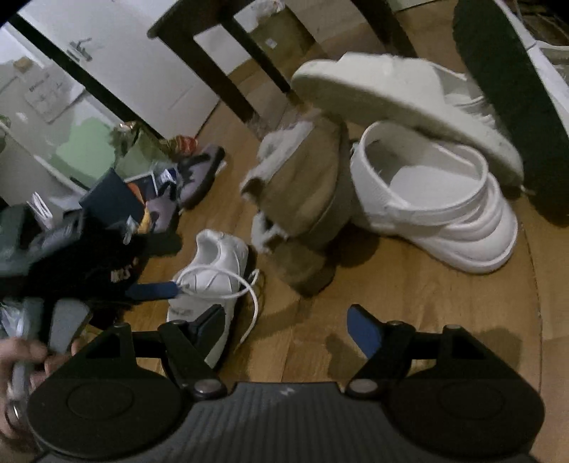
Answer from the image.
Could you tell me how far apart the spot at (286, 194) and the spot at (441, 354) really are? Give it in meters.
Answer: 0.176 m
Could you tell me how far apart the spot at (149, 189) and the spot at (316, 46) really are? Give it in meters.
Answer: 1.054 m
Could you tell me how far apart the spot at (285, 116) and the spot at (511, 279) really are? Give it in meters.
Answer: 0.702 m
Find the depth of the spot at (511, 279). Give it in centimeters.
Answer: 17.8 cm
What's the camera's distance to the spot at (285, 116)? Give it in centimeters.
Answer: 70.8 cm
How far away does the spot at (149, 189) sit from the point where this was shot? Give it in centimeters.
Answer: 84.6 cm
